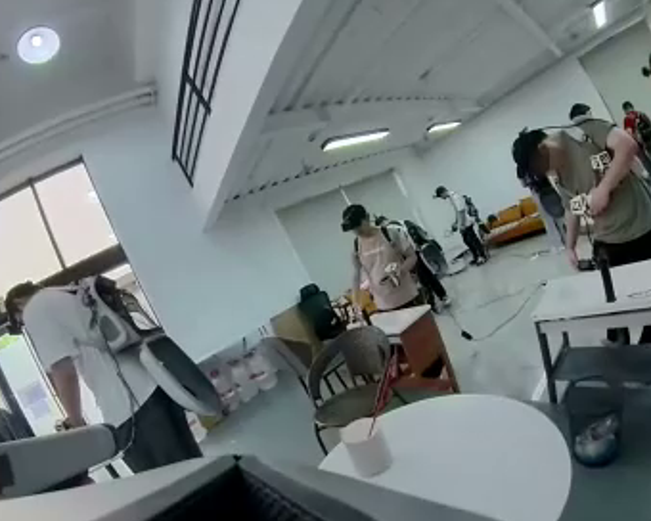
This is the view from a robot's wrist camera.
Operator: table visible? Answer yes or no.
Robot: yes
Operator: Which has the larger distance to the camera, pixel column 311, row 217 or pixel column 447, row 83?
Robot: pixel column 311, row 217
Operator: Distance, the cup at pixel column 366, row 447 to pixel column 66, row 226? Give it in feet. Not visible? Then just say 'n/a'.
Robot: 16.4
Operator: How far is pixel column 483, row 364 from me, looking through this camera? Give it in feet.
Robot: 8.0
